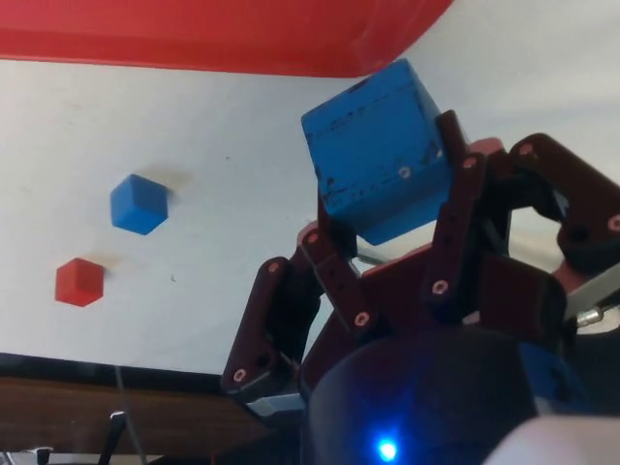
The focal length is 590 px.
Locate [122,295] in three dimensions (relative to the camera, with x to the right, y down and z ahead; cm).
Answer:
(-18.6, 5.2, 58.0)

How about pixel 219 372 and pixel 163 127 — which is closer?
pixel 163 127

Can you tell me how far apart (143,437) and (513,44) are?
1.07 meters

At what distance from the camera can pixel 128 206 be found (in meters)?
0.41

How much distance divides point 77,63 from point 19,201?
157 mm

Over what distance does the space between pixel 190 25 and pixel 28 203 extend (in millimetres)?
204

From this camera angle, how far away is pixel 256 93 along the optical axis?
14.60 inches

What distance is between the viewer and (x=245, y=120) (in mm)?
390

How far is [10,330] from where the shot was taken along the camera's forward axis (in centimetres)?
60.9

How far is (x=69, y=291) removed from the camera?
49.8 centimetres

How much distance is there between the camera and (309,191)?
47.1 centimetres

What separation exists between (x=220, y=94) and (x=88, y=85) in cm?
7.6

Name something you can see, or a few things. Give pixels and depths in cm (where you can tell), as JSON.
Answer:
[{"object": "small blue block", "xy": [139, 203], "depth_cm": 41.1}, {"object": "large blue block", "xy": [377, 149]}, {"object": "small red block", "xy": [80, 281], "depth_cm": 50.0}, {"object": "red tray", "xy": [214, 33], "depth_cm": 32.4}]

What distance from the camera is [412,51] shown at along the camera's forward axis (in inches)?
14.25

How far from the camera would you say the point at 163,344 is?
70.3 cm

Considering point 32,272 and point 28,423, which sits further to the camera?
point 28,423

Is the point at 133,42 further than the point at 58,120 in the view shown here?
No

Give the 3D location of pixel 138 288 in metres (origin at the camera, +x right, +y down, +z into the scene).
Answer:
(-0.168, 0.044, 0.571)
